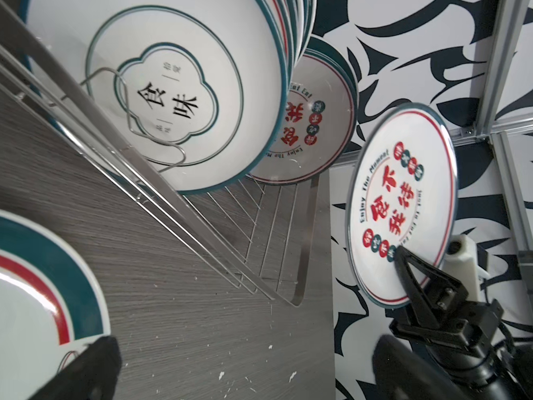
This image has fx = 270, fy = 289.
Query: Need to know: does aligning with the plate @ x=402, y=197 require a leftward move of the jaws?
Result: no
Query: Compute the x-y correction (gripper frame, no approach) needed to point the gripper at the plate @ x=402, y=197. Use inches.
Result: To center the plate @ x=402, y=197 on the tool axis, the gripper moves 7.2 in right and 1.8 in down.
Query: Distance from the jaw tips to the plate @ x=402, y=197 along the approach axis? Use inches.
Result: The plate @ x=402, y=197 lies ahead of the gripper tips, along the gripper axis, by 8.2 in.
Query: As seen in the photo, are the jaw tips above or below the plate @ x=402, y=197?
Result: In the photo, the jaw tips are below the plate @ x=402, y=197.
